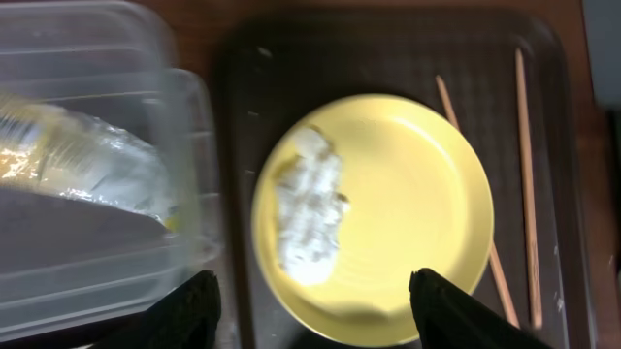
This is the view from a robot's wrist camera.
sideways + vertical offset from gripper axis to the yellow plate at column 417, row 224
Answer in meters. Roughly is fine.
Move the gripper 0.08 meters right and 0.07 meters down.
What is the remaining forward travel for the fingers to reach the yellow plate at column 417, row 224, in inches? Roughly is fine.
5 inches.
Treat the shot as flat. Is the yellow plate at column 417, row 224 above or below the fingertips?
In the shot, the yellow plate at column 417, row 224 is above the fingertips.
